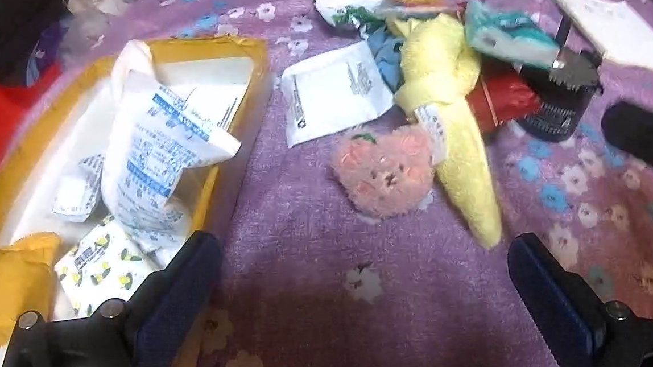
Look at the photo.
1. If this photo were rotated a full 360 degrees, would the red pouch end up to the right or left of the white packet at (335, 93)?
right
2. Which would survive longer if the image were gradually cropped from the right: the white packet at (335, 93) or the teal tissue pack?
the white packet
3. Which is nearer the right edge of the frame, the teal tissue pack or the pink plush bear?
the teal tissue pack
